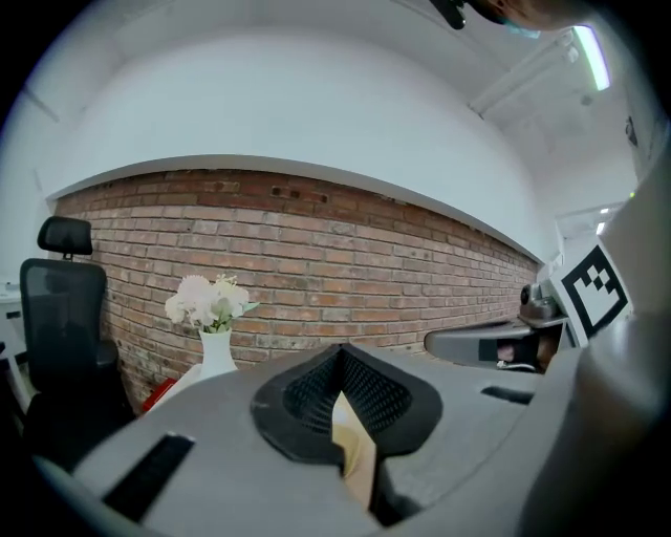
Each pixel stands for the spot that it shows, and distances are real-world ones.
(1) How far does point (261, 126) sit from point (229, 304)?
Solution: A straight line from point (229, 304) to point (261, 126) would be 62.7 centimeters long.
(2) How far are point (215, 148) and point (458, 160) from each other?
Solution: The distance separating point (215, 148) and point (458, 160) is roughly 116.7 centimeters.
(3) How far away from the viewer does point (229, 304) sit?
Solution: From the lens, point (229, 304) is about 22.4 centimeters away.
